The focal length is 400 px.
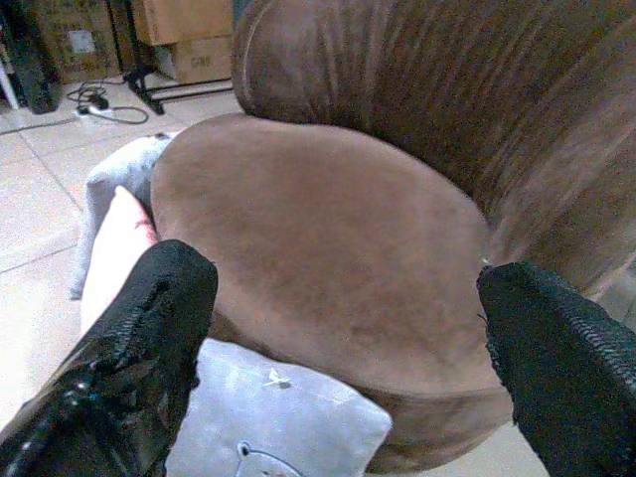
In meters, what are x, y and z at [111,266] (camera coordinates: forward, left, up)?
(0.541, 0.277, -0.042)

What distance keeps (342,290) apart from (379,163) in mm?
319

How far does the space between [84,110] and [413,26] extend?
1331mm

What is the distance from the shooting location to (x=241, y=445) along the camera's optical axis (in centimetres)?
36.0

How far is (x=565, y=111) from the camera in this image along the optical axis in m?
0.49

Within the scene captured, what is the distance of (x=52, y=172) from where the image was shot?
1.26 m

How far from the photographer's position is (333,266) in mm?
491

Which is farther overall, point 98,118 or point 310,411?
point 98,118

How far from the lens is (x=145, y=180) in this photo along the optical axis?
2.424 feet

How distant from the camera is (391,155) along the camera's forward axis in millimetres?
753

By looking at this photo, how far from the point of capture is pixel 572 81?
51.8 cm

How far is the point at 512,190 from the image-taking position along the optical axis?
0.52 metres

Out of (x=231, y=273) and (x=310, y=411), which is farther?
(x=231, y=273)

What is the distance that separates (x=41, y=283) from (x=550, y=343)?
1.08 metres

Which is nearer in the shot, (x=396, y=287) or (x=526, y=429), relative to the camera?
(x=526, y=429)

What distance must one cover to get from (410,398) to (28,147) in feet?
4.94

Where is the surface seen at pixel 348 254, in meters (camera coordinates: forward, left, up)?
(0.507, -0.039, -0.024)

